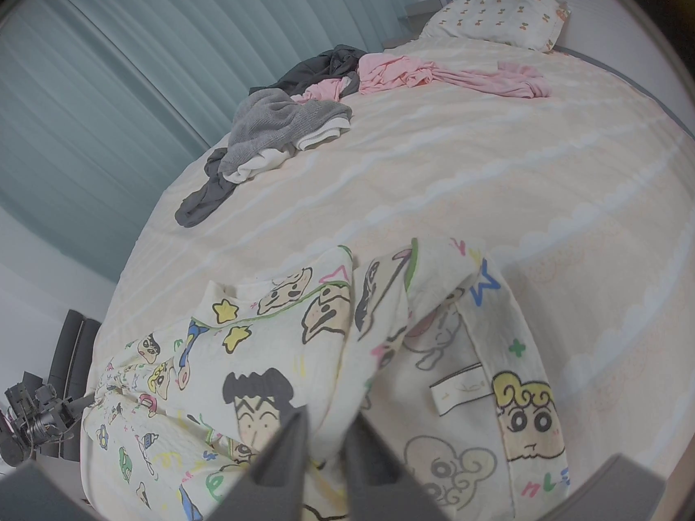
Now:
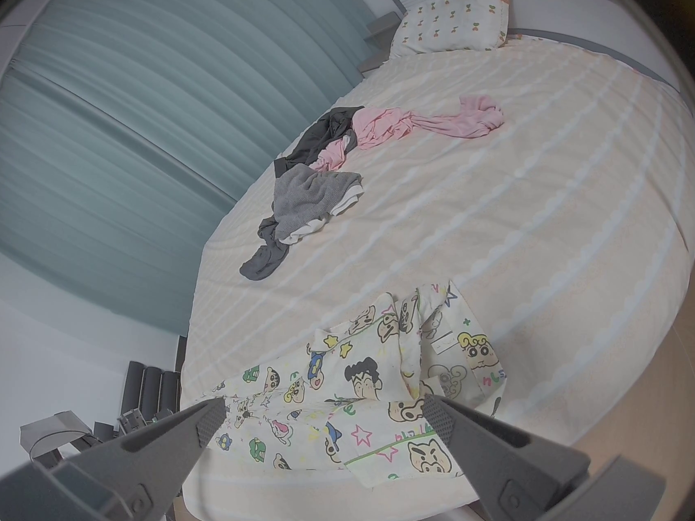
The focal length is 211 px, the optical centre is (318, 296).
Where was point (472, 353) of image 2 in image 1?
[517, 424]
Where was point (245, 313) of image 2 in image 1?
[162, 267]
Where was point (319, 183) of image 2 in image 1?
[293, 108]
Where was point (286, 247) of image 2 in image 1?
[231, 186]
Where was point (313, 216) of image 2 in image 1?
[271, 143]
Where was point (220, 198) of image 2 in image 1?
[195, 142]
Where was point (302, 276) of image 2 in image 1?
[233, 223]
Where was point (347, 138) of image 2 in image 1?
[348, 80]
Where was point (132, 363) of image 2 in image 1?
[71, 312]
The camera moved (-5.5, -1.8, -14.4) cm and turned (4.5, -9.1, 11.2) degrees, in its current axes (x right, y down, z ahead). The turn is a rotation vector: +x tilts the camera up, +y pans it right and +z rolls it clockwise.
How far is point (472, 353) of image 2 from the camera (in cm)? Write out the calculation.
In image 1: (517, 424)
Lens distortion: too large to triangulate
Depth by eye ≈ 19.0 cm
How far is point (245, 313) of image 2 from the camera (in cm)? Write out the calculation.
In image 1: (162, 267)
Lens distortion: too large to triangulate
Depth by eye ≈ 54.4 cm
